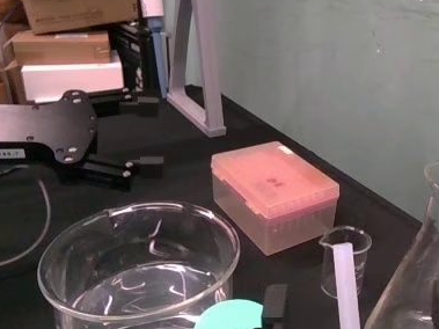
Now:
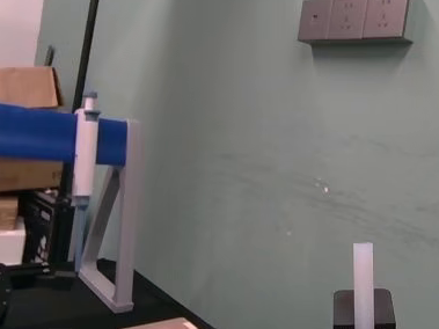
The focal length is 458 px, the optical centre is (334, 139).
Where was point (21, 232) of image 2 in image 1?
[117, 64]
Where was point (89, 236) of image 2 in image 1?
[172, 61]
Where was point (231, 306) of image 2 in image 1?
[321, 127]
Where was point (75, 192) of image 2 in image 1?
[146, 13]
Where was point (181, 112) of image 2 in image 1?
out of view
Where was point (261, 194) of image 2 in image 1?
[344, 9]
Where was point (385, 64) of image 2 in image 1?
out of view
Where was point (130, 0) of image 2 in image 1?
out of view
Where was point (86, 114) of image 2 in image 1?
out of view
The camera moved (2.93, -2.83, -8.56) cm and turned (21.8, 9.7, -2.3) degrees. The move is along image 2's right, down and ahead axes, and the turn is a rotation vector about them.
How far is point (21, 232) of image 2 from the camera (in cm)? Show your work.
Match in image 1: (117, 64)
Lens distortion: too large to triangulate
Estimated depth ≈ 158.9 cm
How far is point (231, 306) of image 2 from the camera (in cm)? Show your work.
Match in image 1: (321, 127)
Lens distortion: small
Corrected for the turn = (321, 127) rotated by (-21.8, -9.7, 2.3) degrees = (235, 308)
Disparity in x = 235 − 231 = 4 px, too small to triangulate
Estimated depth ≈ 107.5 cm
